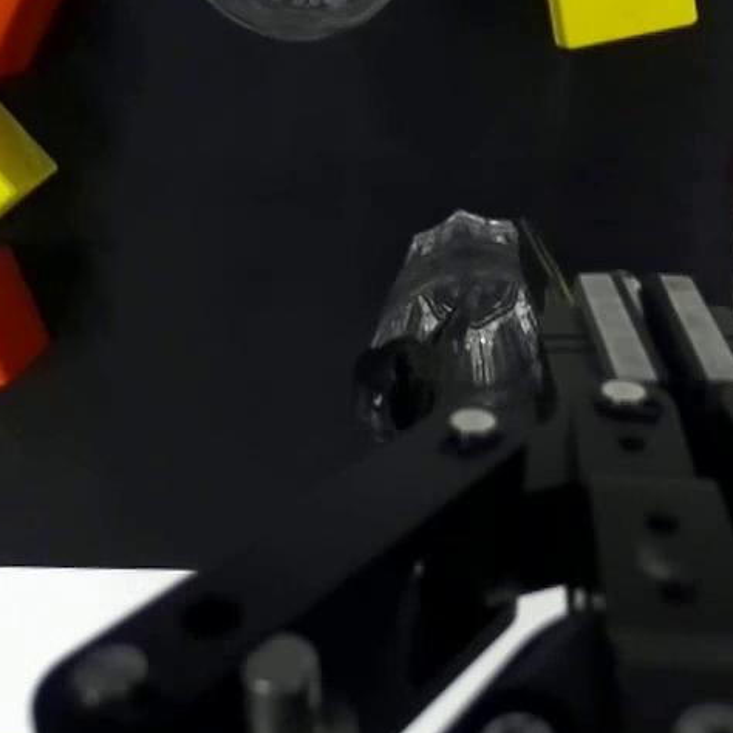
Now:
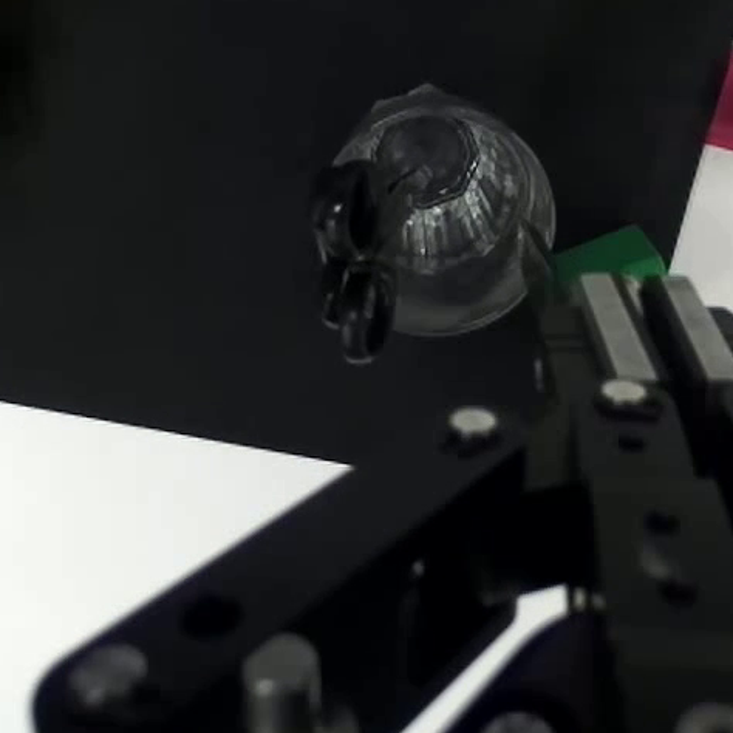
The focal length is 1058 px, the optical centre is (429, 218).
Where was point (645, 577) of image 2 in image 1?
on the gripper
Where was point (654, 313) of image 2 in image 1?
on the gripper
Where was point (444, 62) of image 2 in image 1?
[472, 186]
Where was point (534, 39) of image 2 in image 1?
[553, 148]
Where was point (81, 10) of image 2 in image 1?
[126, 206]
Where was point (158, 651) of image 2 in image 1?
on the gripper
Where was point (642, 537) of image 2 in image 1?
on the gripper
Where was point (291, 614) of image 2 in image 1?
on the gripper
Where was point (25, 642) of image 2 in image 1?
out of view
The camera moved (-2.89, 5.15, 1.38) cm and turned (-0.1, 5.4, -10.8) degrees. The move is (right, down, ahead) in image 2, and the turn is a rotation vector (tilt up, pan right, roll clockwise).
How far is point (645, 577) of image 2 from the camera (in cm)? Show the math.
Match in image 1: it moves with the camera, so can't triangulate
Estimated depth: about 8.8 cm
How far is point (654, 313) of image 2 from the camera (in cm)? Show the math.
Match in image 1: it moves with the camera, so can't triangulate
Estimated depth: about 16.1 cm
